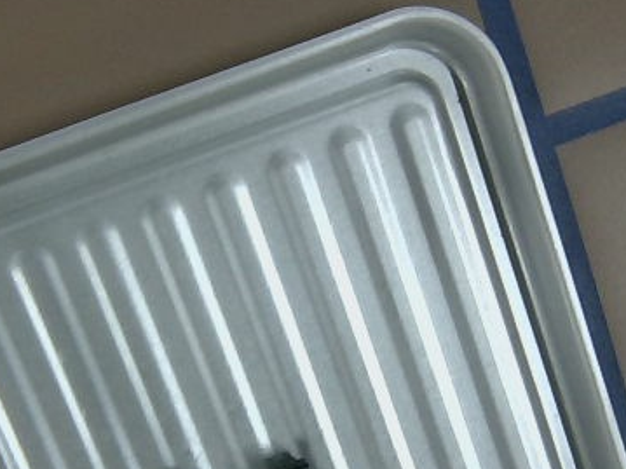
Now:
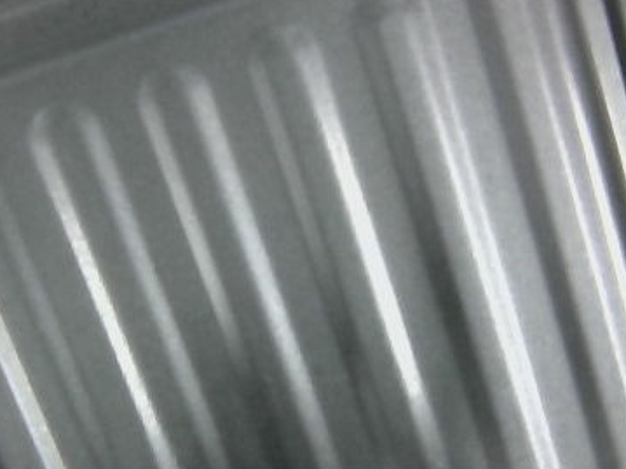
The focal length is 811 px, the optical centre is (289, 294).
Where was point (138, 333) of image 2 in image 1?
[204, 334]
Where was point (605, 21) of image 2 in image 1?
[470, 143]
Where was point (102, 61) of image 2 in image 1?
[182, 172]
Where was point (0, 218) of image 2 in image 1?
[120, 267]
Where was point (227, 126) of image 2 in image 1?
[256, 208]
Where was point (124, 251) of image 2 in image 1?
[195, 284]
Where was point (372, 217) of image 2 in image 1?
[342, 258]
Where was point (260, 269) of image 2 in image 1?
[277, 292]
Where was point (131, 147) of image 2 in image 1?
[199, 222]
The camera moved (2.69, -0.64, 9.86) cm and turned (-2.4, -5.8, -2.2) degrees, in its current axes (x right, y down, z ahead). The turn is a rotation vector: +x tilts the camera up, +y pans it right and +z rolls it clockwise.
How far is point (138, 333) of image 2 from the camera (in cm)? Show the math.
Same point in image 1: (204, 334)
Lens distortion: small
With the camera's turn undone = (204, 334) rotated by (2.4, 5.8, 2.2) degrees = (286, 298)
Disparity in x = 286 - 138 = 148 px
Pixels from centre = 286 - 289 = -3 px
Depth = (focal length * move right - pixels from centre * move ahead) / disparity = (811 * 2.69 - (-3) * 9.86) / 148 = (2181.59 - (-29.58)) / 148 = 2211.17 / 148 = 14.9 cm
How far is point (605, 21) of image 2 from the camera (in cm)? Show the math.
Same point in image 1: (470, 143)
Lens distortion: small
With the camera's turn undone = (470, 143) rotated by (2.4, 5.8, 2.2) degrees = (567, 112)
Disparity in y = 112 - 21 = 91 px
Pixels from centre = 112 - 294 = -182 px
Depth = (focal length * move down - pixels from centre * move ahead) / disparity = (811 * (-0.64) - (-182) * 9.86) / 91 = (-519.04 - (-1794.52)) / 91 = 1275.48 / 91 = 14.0 cm
